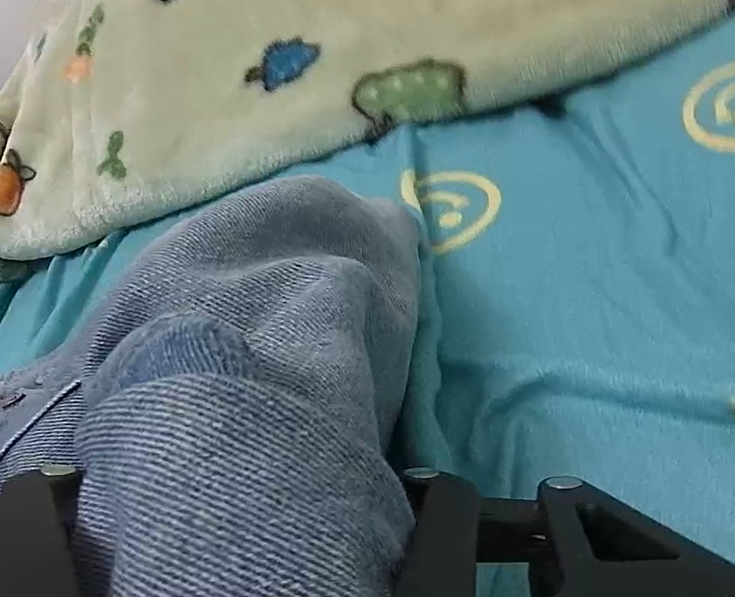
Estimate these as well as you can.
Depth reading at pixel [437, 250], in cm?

29.1 cm

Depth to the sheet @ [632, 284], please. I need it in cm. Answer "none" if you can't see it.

23.0 cm

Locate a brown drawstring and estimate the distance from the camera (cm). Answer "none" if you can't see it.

none

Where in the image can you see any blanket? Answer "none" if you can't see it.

[326, 4]

